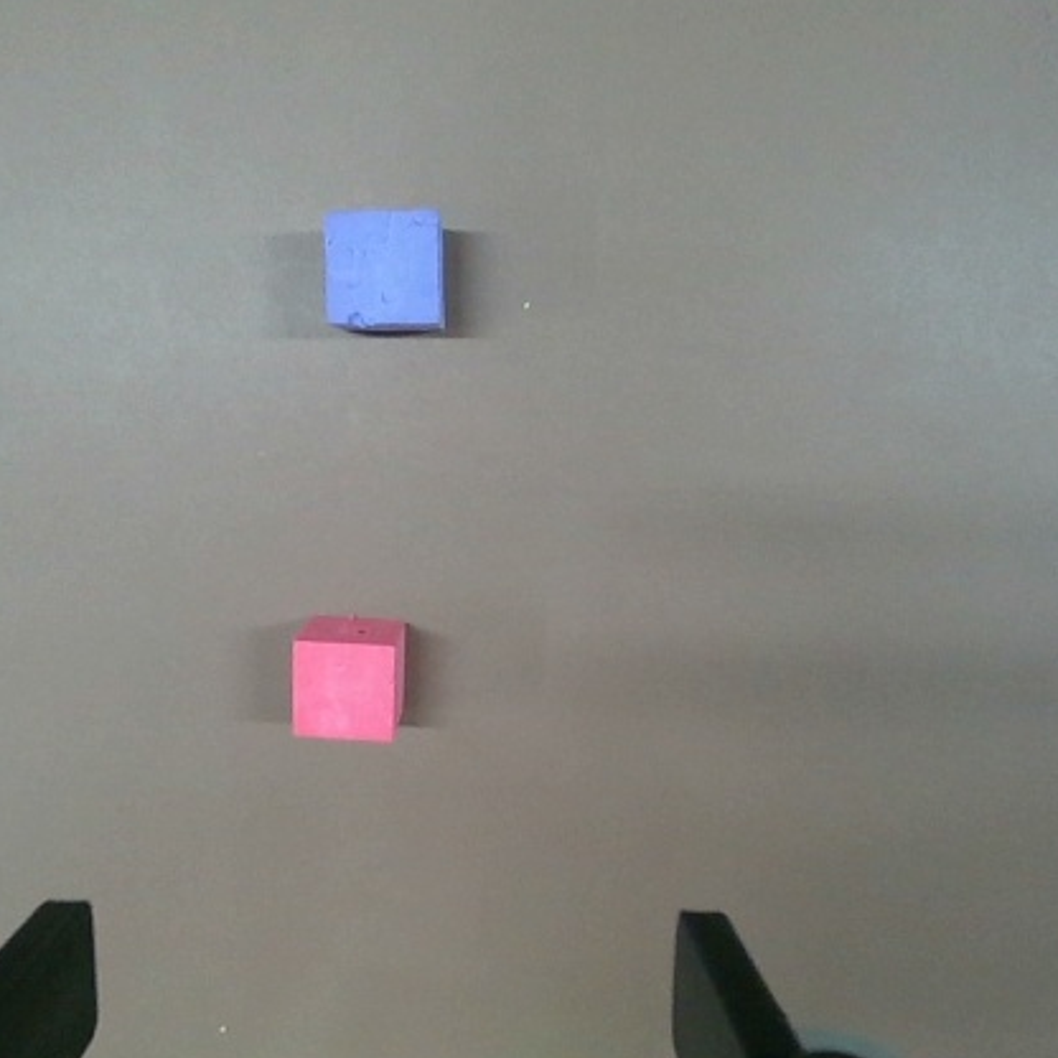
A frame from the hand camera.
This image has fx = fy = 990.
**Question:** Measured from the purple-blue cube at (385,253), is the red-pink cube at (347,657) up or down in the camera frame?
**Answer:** down

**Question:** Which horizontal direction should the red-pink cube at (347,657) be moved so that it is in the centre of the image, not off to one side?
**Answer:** right

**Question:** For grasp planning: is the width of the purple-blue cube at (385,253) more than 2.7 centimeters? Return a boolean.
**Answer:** true

